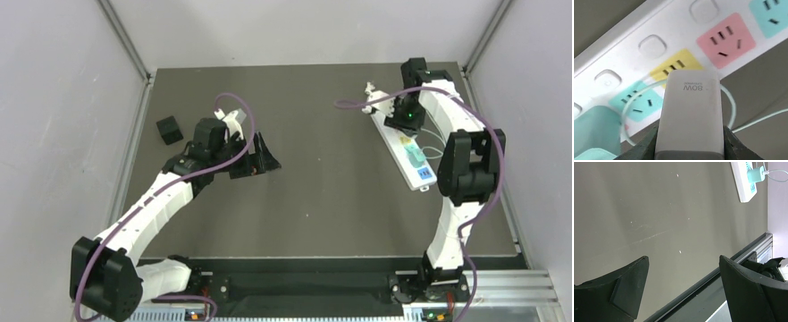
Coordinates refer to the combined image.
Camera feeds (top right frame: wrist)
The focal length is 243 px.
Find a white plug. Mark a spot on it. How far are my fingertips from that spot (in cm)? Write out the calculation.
Where the fingertips would meet: pixel (690, 131), depth ≈ 14.9 cm
White plug: pixel (688, 102), depth ≈ 13.0 cm
Ahead = object depth − fingertip depth = 13.0 − 14.9 = -1.9 cm
Right of the fingertips ≈ -0.1 cm
Down from the fingertips ≈ -1.8 cm
Total distance = √(ahead² + right² + down²) = √((-1.9)² + (-0.1)² + (-1.8)²) = 2.6 cm
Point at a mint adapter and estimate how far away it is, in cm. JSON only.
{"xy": [592, 136], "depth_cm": 16.8}
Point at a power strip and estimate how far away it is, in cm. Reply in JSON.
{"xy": [678, 28], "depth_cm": 15.9}
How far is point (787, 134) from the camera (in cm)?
32.7
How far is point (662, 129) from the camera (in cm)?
11.8
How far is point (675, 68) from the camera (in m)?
0.18
